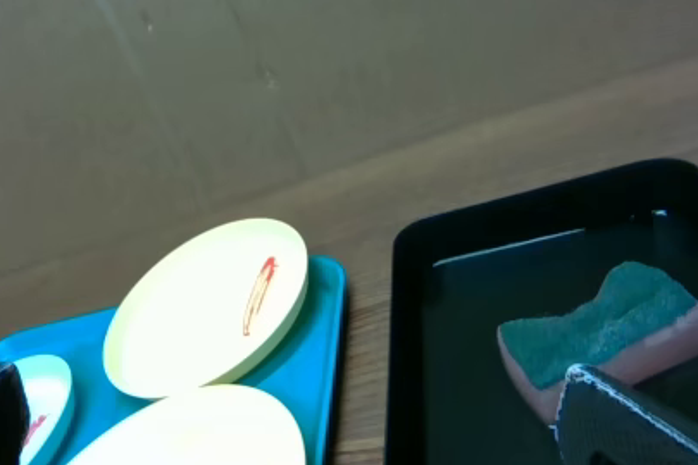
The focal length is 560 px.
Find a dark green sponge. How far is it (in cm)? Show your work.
Location: (641, 302)
Opposite edges: (517, 361), (677, 280)
Size in the image = √((677 - 517)² + (361 - 280)²) = 179 px
Actual size ≈ 8.8 cm
Distance = focal length · actual size / size in the image = 560 · 8.8 / 179 = 27.5 cm
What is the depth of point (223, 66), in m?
0.623
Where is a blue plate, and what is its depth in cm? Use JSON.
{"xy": [297, 372], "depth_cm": 37.6}
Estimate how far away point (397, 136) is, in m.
0.625
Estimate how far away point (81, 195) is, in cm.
73.7
